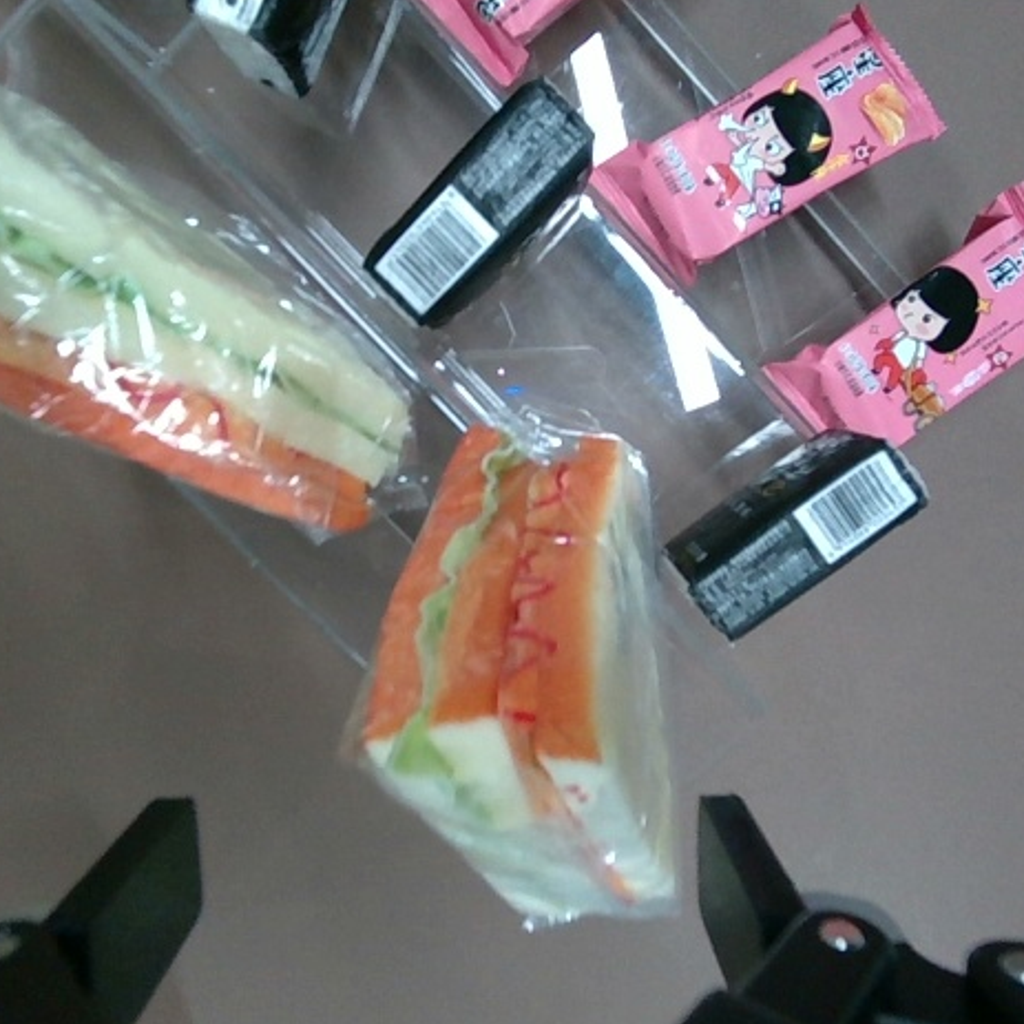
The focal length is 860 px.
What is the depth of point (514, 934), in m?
0.43
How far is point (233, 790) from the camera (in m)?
0.42
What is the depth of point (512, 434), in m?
0.23
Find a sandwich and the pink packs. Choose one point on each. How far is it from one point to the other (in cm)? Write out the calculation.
Sandwich: at (512, 669), depth ≈ 15.6 cm
Pink packs: at (797, 147), depth ≈ 30.8 cm
Difference in the image plane ≈ 19.2 cm
Depth difference = 30.8 - 15.6 = 15.2 cm
Total distance = sqrt(difference in the image plane^2 + depth difference^2) = sqrt(19.2^2 + 15.2^2) = 24.5 cm
